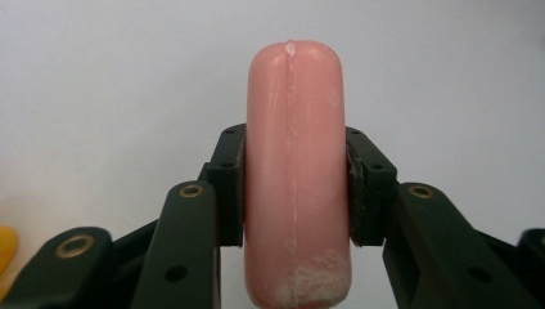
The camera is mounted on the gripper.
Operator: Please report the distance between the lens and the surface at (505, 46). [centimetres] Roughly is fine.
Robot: Looking through the camera, the surface at (505, 46) is about 25 centimetres away.
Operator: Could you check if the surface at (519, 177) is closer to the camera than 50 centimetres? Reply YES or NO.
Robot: YES.
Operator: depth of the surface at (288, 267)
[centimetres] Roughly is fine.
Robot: The depth of the surface at (288, 267) is 8 centimetres.
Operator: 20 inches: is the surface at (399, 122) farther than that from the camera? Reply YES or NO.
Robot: NO.
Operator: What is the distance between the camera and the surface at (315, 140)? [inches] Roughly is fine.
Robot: Looking through the camera, the surface at (315, 140) is about 3 inches away.
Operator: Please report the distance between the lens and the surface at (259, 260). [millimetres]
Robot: Along the camera's viewing axis, the surface at (259, 260) is 82 millimetres out.
